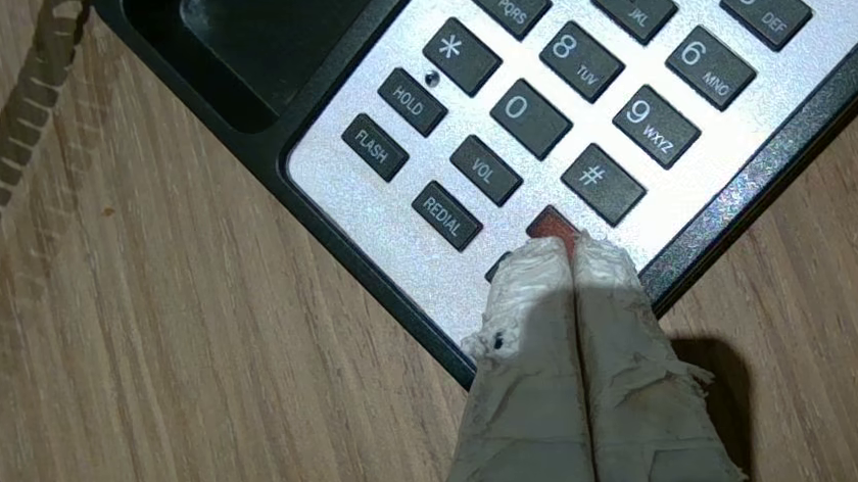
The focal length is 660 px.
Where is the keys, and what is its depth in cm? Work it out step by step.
Position in the image: (570, 61)
Endpoints: (554, 38), (608, 85)
Apparent span = √((608 − 554)² + (85 − 38)²) = 72 px
True span ≈ 1.5 cm
Depth = focal length × true span / apparent span = 660 × 1.5 / 72 = 13.8 cm
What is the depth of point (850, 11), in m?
0.122
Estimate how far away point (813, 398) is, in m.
0.162
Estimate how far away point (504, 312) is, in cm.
10.4
